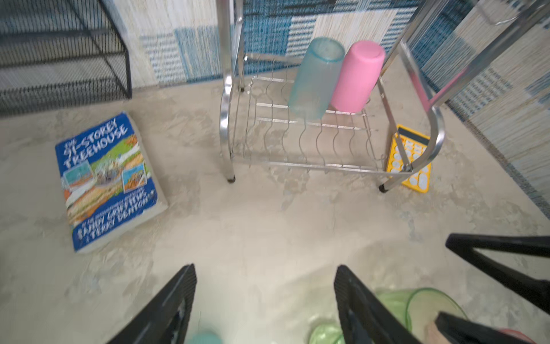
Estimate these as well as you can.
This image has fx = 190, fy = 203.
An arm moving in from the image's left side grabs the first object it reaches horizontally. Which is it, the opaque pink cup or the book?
The book.
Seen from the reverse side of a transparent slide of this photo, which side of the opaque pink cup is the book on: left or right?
Right.
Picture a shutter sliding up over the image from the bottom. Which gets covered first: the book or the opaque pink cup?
The book.
